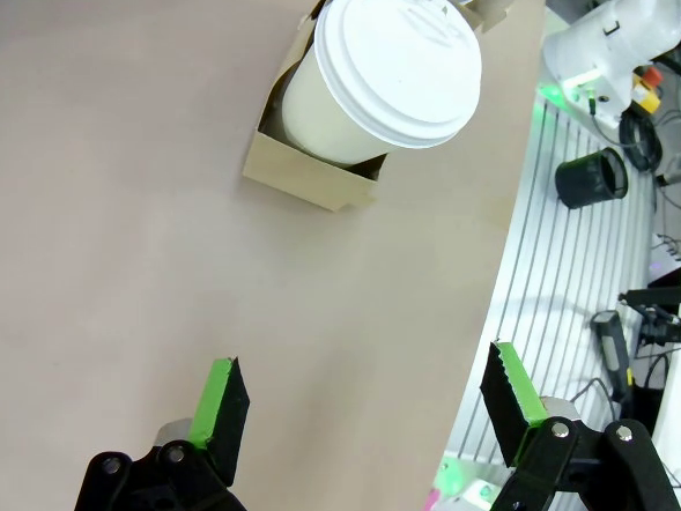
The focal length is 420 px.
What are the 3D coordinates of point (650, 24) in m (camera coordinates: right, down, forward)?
(0.505, -0.378, 0.472)

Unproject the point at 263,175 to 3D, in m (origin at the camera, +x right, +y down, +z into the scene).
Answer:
(-0.058, -0.060, 0.306)

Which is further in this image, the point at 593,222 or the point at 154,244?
the point at 593,222

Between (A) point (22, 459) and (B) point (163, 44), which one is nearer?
(A) point (22, 459)

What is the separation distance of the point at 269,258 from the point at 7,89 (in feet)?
0.947

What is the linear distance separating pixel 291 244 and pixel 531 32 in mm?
433

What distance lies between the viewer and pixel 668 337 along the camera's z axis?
58.1cm

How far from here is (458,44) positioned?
183 millimetres

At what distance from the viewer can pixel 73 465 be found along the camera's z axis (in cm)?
25.5

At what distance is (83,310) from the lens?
27.6cm

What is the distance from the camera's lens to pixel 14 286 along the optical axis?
258 mm

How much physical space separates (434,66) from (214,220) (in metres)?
0.206

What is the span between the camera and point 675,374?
1.840 feet

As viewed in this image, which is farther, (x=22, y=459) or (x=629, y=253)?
(x=629, y=253)

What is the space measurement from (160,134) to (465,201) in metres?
0.282

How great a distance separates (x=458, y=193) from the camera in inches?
15.34

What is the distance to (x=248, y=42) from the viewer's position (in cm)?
34.0
